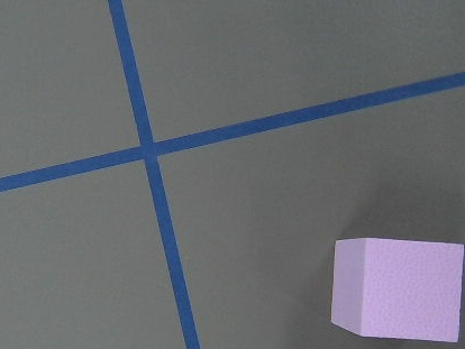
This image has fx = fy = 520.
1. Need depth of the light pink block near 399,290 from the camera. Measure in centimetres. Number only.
31.8
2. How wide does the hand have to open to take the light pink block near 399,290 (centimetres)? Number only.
8.1
